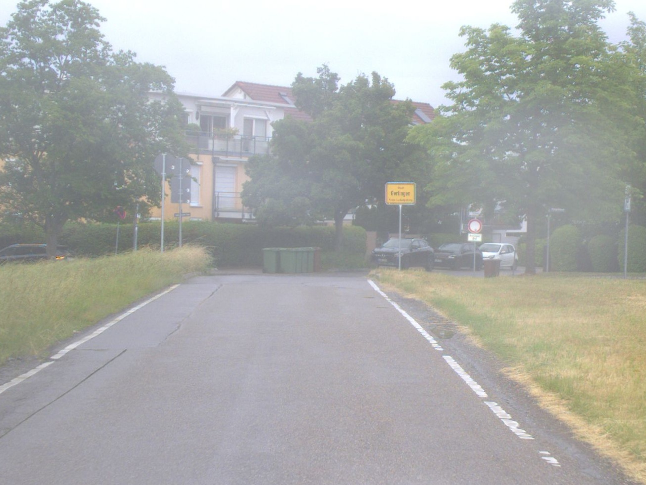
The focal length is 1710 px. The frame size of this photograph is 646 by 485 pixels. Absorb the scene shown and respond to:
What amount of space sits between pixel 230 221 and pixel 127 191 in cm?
1769

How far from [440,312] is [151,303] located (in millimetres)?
5941

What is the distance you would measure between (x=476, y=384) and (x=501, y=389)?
396mm

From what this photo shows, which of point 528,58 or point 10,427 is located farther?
point 528,58

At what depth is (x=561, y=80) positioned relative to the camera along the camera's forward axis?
50157 mm

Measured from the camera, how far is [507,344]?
21.4m

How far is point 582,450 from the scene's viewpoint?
1220 centimetres

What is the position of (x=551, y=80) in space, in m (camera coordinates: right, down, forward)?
(6.94, -4.90, 51.98)

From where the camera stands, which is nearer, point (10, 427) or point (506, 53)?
point (10, 427)

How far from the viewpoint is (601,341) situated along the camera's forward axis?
21.8 metres

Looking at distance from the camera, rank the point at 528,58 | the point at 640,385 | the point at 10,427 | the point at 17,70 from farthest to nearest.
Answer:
1. the point at 17,70
2. the point at 528,58
3. the point at 640,385
4. the point at 10,427

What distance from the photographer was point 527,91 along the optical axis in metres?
52.2

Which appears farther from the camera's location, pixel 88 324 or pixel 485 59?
pixel 485 59

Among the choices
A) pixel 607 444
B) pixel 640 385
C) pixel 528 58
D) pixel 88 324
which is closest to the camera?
pixel 607 444

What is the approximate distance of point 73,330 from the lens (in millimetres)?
23971

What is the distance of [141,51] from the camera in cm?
6256

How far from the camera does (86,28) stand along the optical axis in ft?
200

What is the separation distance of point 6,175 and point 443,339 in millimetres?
52684

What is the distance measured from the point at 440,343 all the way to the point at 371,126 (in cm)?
5703

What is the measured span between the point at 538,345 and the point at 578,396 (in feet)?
19.6

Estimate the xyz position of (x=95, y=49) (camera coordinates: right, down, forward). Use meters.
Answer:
(-7.85, -6.62, 59.04)

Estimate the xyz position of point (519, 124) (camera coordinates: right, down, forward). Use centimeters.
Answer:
(588, -351, 5119)

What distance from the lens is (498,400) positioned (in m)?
15.7
